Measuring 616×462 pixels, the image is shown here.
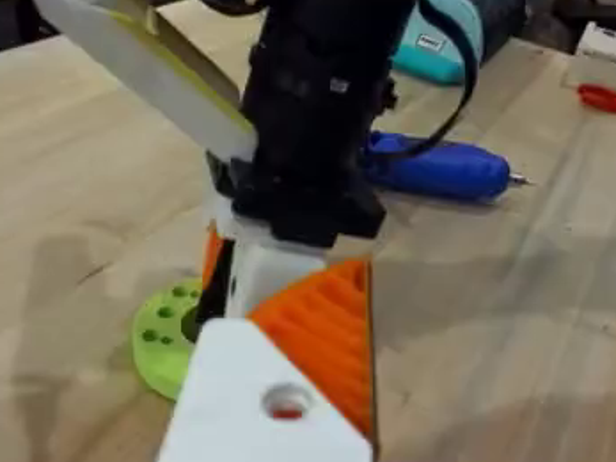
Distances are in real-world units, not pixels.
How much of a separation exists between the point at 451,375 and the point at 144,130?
1.143ft

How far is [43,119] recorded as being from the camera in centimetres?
57.5

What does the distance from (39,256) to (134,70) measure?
233 millimetres

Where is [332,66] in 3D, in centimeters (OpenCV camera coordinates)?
(1.0, -6.0, 23.9)

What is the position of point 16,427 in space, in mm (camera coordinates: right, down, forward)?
(-140, 95, 326)

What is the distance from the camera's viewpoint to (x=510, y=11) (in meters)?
0.90

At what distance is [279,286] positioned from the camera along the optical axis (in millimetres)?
274

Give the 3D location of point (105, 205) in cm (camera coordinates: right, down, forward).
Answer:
(-14.5, -1.8, 48.3)

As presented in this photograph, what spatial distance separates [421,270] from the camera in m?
0.46

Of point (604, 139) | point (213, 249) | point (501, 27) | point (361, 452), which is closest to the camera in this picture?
point (361, 452)

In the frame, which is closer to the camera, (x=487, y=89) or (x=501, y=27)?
(x=487, y=89)

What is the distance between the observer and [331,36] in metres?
0.23

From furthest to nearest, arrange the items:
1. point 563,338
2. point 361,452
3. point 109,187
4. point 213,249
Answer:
point 109,187, point 563,338, point 213,249, point 361,452

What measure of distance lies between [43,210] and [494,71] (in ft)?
1.85

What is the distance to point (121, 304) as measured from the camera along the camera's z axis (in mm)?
401

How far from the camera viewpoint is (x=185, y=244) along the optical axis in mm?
455

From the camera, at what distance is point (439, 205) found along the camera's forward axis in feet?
1.75

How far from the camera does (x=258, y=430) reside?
0.324 feet

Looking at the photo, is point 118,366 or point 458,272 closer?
point 118,366

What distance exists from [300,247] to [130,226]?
0.739 feet

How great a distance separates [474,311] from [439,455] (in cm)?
12.4

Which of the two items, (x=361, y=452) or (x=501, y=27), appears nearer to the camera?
(x=361, y=452)

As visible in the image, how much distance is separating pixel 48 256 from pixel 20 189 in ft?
0.28
